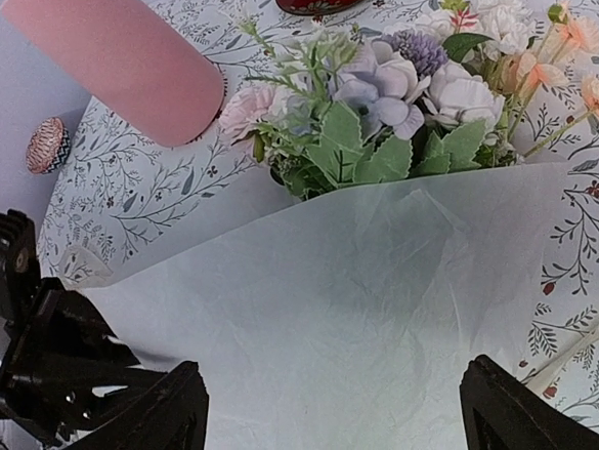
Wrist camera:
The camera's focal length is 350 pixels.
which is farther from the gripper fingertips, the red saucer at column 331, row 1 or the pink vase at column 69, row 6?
The red saucer.
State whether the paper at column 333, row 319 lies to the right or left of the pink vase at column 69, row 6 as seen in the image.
Right.
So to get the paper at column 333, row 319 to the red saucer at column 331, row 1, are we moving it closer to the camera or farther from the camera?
Farther.
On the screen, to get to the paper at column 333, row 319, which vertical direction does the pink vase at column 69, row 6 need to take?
Down.
